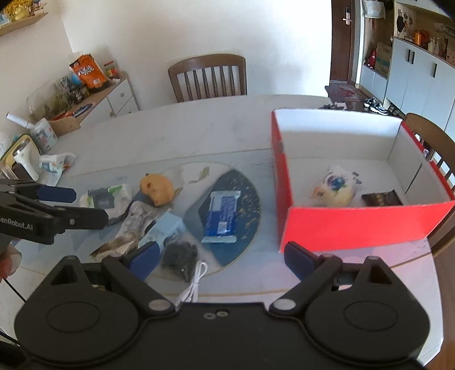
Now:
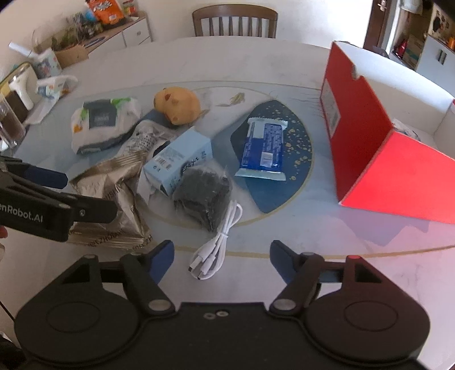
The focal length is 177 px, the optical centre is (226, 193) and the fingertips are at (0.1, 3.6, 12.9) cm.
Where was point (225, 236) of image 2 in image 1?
[197, 285]
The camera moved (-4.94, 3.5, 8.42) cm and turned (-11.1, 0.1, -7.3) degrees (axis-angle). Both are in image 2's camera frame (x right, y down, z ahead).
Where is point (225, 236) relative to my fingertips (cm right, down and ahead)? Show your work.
Same point in image 1: (197, 285)
Lens distortion: too large to triangulate
Depth by eye ~ 14.2 cm
Right of the camera ~ 0.0 cm
Down from the camera ~ 3.6 cm
From the fingertips = (right, down, depth) - fingertips = (0.0, 3.6, 14.2) - (0.1, 3.6, 12.9) = (-0.1, 0.0, 1.3) cm
Would closing now pinch that exact spot? maybe
